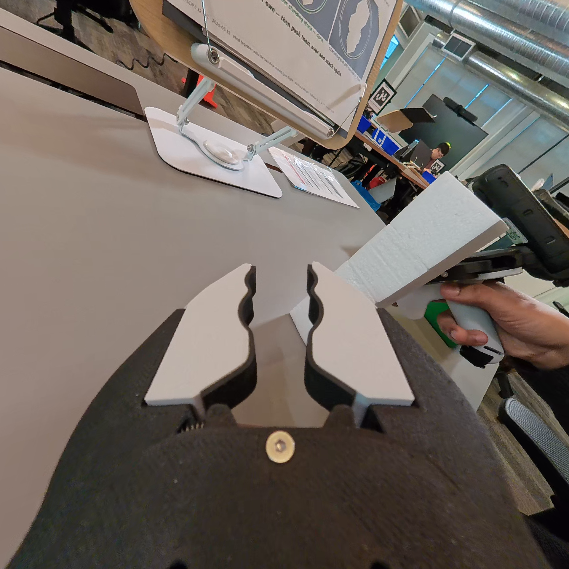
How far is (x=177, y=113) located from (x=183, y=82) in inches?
119.09

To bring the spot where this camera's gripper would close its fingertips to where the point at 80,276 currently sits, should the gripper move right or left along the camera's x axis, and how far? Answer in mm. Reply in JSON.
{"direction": "left", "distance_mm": 156}

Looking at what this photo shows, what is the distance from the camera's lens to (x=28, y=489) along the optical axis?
114 mm

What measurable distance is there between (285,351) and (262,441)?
201 millimetres

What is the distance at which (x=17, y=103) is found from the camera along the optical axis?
0.250 metres

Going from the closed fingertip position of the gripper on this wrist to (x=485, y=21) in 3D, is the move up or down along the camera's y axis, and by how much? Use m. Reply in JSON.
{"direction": "up", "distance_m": 4.498}

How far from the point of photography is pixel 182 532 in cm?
4.0

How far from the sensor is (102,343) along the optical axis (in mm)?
166

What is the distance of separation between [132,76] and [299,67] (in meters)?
0.337

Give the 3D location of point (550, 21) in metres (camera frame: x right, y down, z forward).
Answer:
(3.539, -3.499, 3.176)

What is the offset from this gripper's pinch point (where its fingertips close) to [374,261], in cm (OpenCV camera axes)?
(7.7, -0.9, 5.8)

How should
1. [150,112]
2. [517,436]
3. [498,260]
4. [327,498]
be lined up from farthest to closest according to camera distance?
[150,112]
[517,436]
[498,260]
[327,498]

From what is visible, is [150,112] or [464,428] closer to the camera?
[464,428]

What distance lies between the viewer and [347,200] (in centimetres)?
71.5

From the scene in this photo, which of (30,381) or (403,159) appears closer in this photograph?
(30,381)

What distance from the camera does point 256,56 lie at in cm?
26.9

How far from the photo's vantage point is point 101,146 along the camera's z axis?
28.1cm

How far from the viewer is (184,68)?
2867 millimetres

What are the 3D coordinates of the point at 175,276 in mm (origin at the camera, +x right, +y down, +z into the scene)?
(-105, -8, 230)

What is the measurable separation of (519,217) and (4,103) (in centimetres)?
51.6

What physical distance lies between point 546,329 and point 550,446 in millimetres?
228

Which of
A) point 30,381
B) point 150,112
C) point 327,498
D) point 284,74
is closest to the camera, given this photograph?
point 327,498

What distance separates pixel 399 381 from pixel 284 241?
12.93 inches

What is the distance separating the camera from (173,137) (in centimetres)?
37.7

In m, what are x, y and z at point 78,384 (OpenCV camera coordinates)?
(-0.126, 0.061, 0.146)

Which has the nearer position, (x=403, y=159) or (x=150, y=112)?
(x=150, y=112)

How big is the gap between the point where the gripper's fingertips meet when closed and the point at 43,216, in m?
0.208
